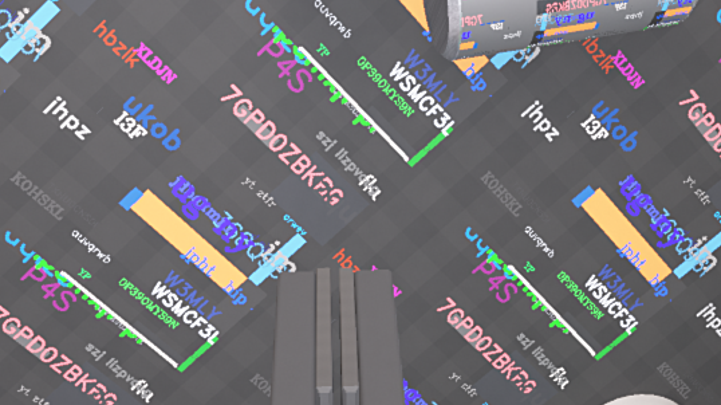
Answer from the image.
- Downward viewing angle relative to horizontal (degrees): 66
